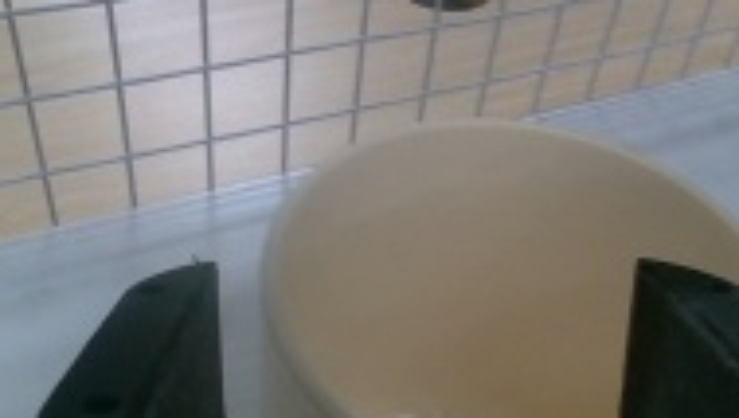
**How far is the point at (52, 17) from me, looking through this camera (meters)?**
0.370 meters

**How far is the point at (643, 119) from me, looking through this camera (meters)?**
0.328 meters

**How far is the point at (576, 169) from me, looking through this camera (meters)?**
0.170 meters

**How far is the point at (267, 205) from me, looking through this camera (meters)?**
0.271 meters

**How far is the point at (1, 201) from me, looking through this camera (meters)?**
0.278 meters

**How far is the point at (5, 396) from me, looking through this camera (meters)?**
0.208 meters

